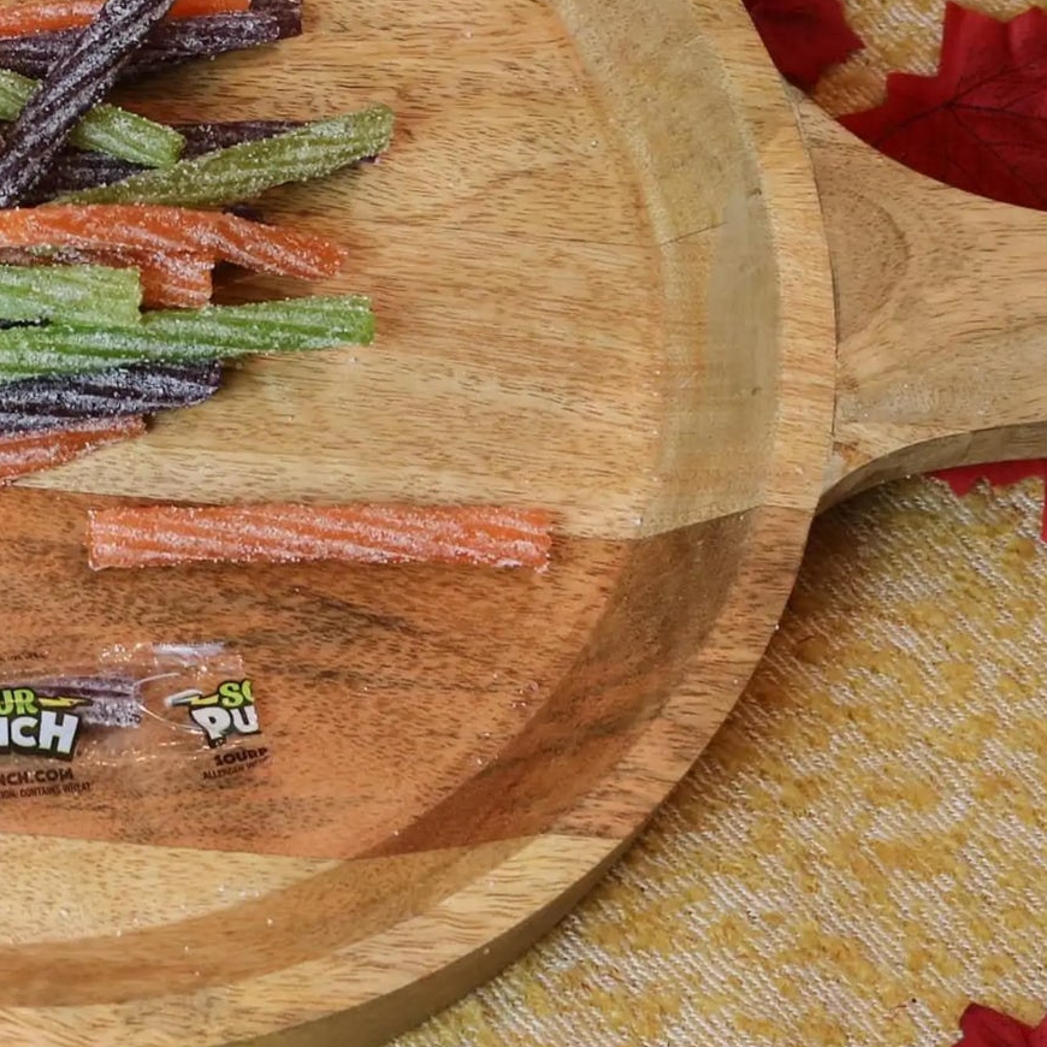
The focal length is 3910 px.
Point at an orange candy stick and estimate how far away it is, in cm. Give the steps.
Location: (314, 533)
Edges: (90, 533), (554, 538)
Size in the image = sqrt((554 - 90)**2 + (538 - 533)**2) = 464 px
Actual size ~ 7.9 cm
Depth = focal length * actual size / size in the image = 3910 * 7.9 / 464 = 66.6 cm
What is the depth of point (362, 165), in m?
0.711
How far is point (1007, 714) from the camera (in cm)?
69.5
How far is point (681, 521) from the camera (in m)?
0.673
